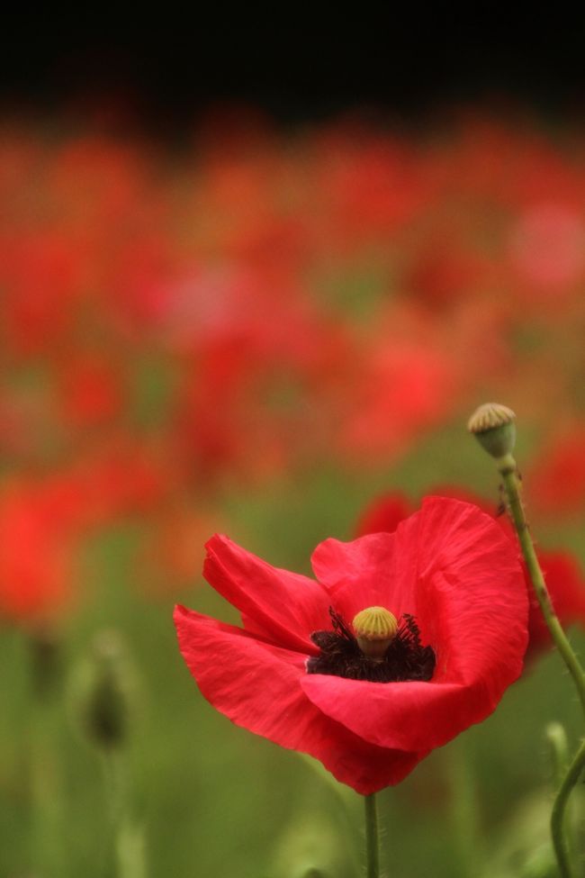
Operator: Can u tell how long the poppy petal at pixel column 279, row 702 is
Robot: 5.7 centimeters.
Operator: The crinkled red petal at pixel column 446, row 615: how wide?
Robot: 4.7 centimeters.
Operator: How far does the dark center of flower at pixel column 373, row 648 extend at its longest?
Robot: 2.8 centimeters.
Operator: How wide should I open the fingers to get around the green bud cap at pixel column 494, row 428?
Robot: 0.9 centimeters.
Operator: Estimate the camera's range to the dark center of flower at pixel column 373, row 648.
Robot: 47.2 centimeters.
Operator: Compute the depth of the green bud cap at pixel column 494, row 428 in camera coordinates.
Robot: 43.6 centimeters.
